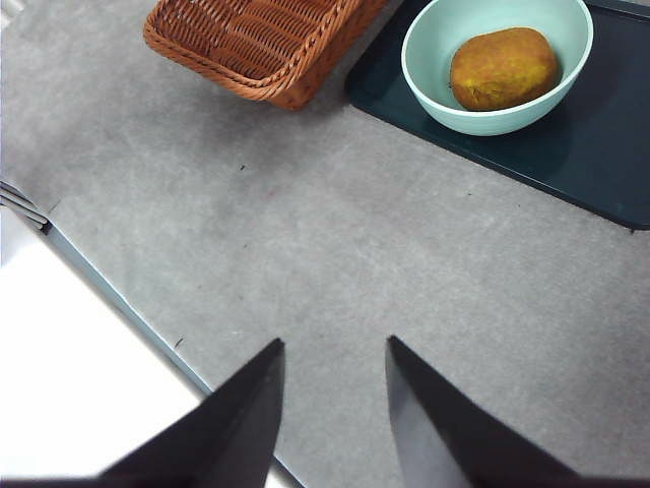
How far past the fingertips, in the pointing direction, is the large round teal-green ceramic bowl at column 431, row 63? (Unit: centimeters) about 27.3 cm
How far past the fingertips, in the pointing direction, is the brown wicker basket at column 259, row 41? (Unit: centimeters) about 38.8 cm
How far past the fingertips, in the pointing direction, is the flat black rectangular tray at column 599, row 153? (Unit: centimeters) about 20.8 cm
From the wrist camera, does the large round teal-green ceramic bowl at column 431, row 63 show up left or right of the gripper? right
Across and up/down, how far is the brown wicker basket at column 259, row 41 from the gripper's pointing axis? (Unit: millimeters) left: 72 mm and up: 93 mm
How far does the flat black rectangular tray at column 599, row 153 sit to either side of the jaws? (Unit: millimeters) right: 180 mm
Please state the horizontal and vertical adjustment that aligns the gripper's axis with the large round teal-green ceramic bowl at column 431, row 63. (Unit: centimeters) right: 7.5 cm and up: 7.3 cm
